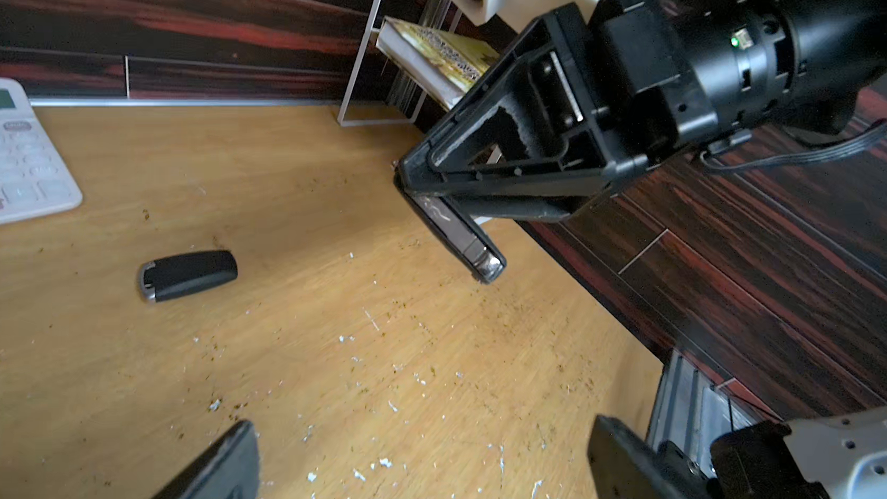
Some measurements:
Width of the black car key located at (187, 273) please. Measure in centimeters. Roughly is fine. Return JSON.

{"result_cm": 4}

